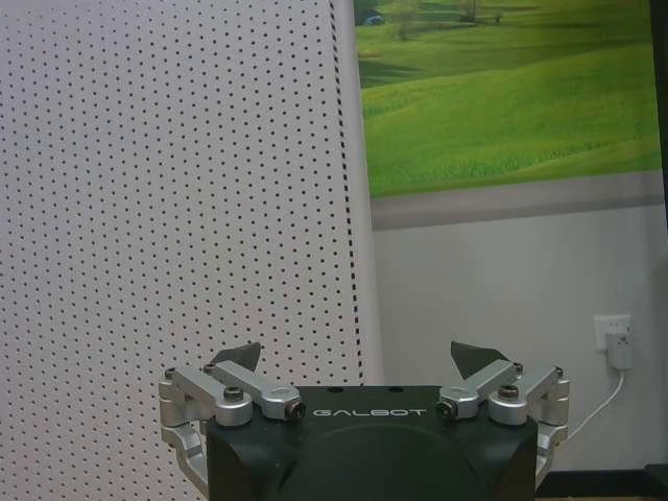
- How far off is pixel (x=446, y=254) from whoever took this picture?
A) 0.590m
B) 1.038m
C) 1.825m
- B)
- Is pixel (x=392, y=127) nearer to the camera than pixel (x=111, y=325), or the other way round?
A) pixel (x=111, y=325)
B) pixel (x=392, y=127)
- A)
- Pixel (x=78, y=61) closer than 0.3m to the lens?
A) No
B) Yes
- A)
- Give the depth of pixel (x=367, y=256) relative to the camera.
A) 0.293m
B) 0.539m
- B)
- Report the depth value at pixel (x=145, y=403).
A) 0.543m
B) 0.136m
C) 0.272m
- A)
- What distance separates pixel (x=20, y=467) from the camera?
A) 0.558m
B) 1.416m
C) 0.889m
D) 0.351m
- A)
